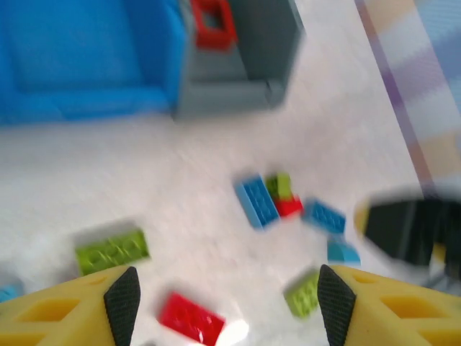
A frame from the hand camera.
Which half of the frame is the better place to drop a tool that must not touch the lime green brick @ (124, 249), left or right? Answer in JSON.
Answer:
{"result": "right"}
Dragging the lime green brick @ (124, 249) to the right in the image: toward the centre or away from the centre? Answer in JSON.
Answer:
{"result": "toward the centre"}
